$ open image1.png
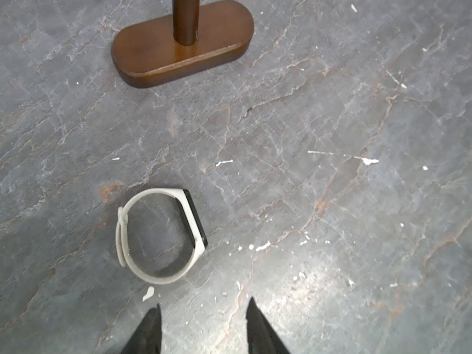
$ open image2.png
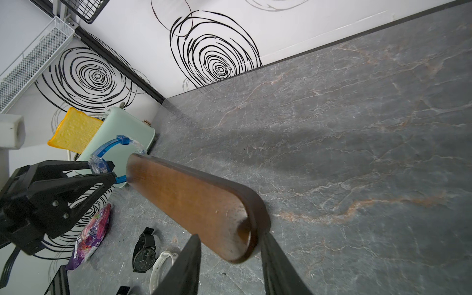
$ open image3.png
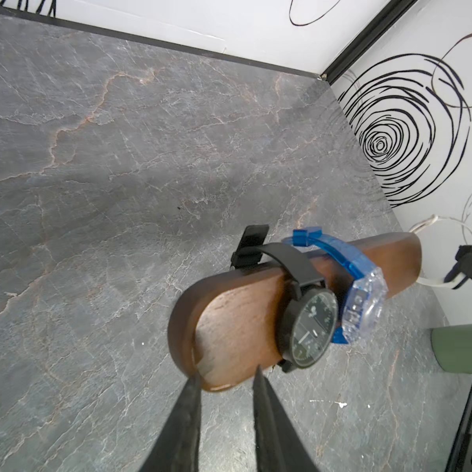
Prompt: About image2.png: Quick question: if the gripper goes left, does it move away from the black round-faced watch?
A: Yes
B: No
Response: B

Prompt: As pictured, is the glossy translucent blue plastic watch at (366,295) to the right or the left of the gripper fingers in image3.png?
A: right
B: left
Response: A

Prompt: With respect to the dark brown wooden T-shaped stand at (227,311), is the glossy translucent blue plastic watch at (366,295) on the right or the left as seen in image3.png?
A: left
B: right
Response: B

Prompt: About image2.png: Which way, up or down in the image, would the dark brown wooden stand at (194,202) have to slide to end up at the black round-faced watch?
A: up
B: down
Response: B

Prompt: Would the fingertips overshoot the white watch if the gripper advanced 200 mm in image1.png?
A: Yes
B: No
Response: A

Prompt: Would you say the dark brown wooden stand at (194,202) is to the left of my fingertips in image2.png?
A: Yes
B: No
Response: A

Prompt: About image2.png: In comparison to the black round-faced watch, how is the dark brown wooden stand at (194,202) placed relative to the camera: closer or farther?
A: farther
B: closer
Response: B

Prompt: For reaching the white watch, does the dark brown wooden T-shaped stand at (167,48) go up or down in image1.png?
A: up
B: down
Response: B

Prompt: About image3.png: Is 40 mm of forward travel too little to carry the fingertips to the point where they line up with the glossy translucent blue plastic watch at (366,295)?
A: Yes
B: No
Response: A

